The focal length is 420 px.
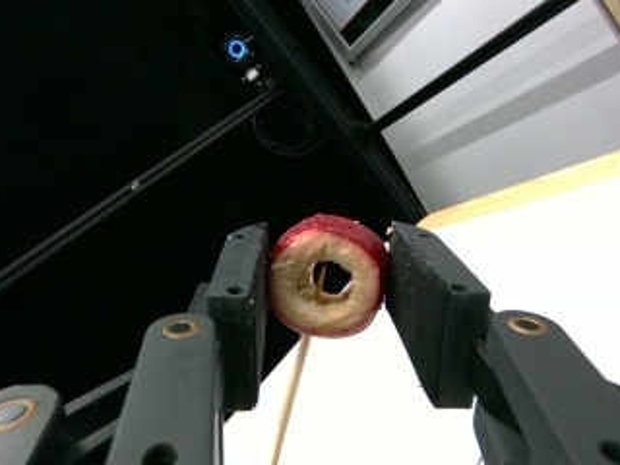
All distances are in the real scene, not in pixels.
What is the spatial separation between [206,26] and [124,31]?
0.293 meters

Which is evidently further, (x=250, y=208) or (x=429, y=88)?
(x=250, y=208)

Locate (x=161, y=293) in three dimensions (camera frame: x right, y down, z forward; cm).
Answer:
(-44.9, 18.5, 125.7)

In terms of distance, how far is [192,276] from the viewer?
1.313 m

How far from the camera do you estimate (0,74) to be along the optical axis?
113.6 cm

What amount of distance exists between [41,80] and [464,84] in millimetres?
1376

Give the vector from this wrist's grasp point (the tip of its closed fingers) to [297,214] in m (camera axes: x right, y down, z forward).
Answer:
(-0.052, -0.074, 1.438)

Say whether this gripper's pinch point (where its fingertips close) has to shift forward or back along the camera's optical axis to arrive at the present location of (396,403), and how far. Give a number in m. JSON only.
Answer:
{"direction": "forward", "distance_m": 0.189}

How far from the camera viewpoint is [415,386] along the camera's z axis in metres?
0.304

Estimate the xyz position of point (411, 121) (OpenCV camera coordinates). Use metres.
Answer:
(0.415, -0.458, 1.744)

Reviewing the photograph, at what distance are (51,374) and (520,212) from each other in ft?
3.861

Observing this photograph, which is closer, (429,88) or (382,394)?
(382,394)

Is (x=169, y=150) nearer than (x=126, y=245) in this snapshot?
No

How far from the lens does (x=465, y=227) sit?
476 mm

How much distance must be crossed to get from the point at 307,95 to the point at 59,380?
3.868ft

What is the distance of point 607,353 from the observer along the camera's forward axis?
0.223 metres

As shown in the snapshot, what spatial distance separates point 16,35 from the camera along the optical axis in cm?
117.3

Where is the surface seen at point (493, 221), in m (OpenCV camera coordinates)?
(0.189, -0.011, 0.443)

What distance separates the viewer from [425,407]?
279mm

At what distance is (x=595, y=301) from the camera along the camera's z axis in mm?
259

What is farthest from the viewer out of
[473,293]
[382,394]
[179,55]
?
[179,55]

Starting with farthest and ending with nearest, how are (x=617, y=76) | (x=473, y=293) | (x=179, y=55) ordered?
(x=179, y=55), (x=617, y=76), (x=473, y=293)

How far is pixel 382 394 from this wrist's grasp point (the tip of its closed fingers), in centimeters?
24.5

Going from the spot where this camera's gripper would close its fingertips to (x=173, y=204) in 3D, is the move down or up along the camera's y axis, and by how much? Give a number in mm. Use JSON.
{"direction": "up", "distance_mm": 95}

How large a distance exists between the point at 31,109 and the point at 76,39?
27.0cm

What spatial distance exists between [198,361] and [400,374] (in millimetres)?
295

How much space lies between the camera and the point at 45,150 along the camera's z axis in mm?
1163
